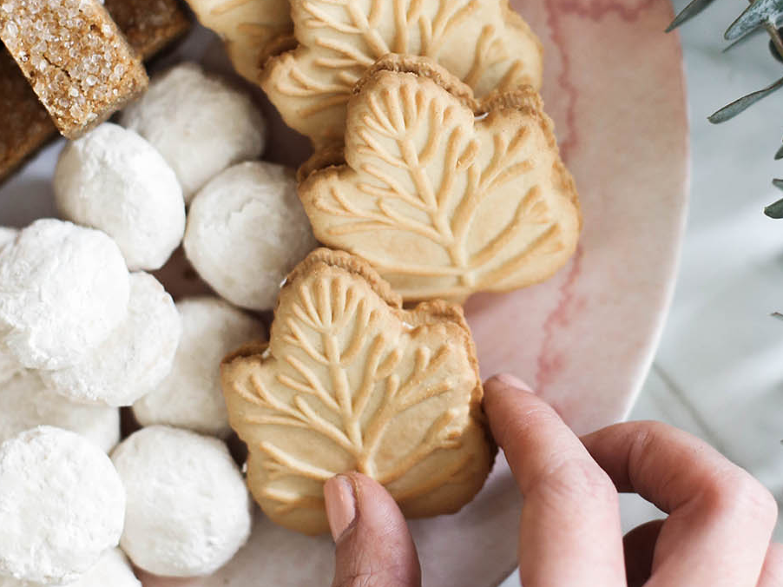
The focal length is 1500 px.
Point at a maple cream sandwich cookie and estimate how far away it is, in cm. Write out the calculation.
Position in the image: (358, 397)
Opposite edges: (240, 350), (490, 462)
Apparent size = √((490 - 240)² + (462 - 350)²) = 274 px
Real size ≈ 5.7 cm
Depth = focal length · real size / apparent size = 1500 · 5.7 / 274 = 31.2 cm
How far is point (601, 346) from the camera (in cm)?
33.1
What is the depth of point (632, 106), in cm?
33.1
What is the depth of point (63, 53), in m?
0.319
